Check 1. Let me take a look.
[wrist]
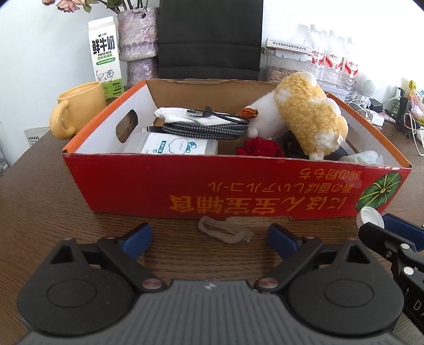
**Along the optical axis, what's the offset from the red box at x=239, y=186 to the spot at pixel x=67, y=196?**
5.1 cm

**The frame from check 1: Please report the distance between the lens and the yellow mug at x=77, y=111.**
27.4 cm

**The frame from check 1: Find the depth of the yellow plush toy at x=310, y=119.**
15.8 cm

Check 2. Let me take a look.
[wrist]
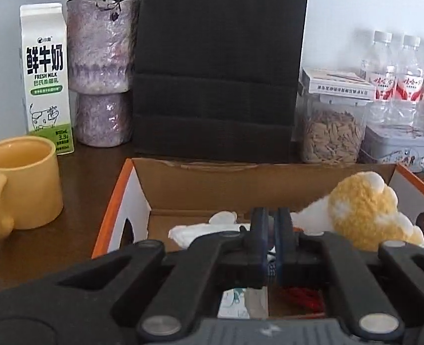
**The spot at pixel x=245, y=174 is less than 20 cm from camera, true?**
no

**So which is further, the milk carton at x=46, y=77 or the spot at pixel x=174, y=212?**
the milk carton at x=46, y=77

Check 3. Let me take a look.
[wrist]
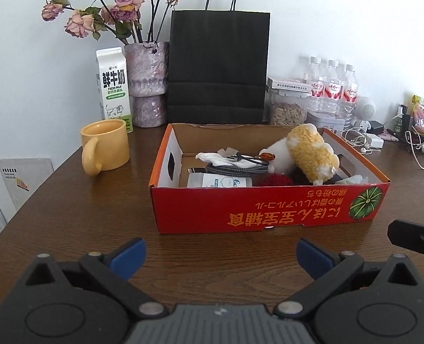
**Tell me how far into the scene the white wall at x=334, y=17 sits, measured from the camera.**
55.3 cm

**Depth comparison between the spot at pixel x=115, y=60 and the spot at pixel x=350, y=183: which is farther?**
the spot at pixel x=115, y=60

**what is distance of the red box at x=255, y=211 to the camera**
27.2 cm

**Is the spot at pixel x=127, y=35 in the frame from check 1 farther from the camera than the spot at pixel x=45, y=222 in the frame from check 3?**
yes

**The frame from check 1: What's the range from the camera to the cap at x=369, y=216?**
12.6 cm

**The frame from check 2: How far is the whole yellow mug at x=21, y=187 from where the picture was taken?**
36.1 cm

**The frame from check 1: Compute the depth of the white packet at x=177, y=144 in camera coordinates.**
16.9 cm

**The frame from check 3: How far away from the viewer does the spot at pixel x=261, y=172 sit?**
31.9 cm

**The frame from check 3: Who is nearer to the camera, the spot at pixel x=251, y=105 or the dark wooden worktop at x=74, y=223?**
the dark wooden worktop at x=74, y=223

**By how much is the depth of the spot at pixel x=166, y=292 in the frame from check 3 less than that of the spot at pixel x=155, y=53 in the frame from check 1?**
21.6 cm

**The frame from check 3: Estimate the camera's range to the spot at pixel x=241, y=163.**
33.0 cm

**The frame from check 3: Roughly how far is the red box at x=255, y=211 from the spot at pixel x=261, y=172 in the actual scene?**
6.7 cm

